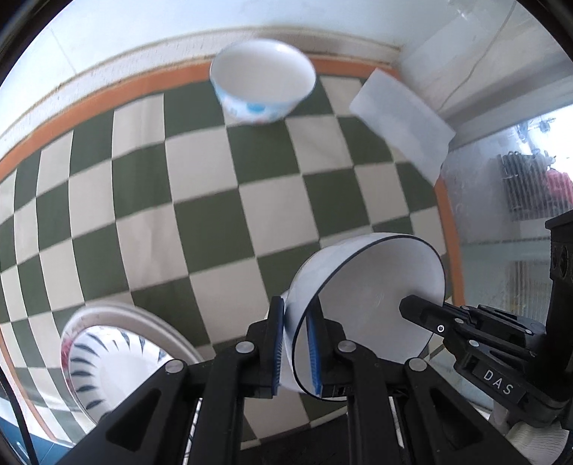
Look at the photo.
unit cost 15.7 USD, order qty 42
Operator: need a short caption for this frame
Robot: Gripper holding a white bowl over a checkered surface
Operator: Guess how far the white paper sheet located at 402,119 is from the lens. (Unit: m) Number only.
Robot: 0.300
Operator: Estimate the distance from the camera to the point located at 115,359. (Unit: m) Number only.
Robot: 0.169
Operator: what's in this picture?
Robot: A black gripper holds a white bowl above a green and cream checkered surface, with more bowls and a white paper-like piece around it.
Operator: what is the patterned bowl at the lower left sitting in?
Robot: It's sitting inside a larger bowl.
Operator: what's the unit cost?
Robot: 15.7 USD
